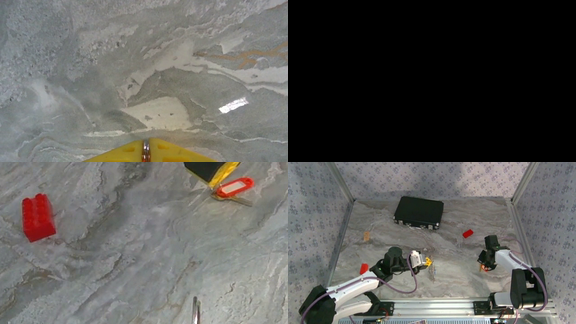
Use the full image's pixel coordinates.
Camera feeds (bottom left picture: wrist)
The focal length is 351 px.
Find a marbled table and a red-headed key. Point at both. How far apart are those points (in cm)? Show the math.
Marbled table: pixel (120, 250), depth ≈ 37.6 cm
Red-headed key: pixel (235, 187), depth ≈ 41.4 cm
Gap across the image ≈ 14.7 cm
Depth gap = 41.4 - 37.6 = 3.8 cm
Total distance = sqrt(gap across the image^2 + depth gap^2) = sqrt(14.7^2 + 3.8^2) = 15.2 cm
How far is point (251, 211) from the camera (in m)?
0.389
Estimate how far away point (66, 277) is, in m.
0.359
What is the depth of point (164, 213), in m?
0.410
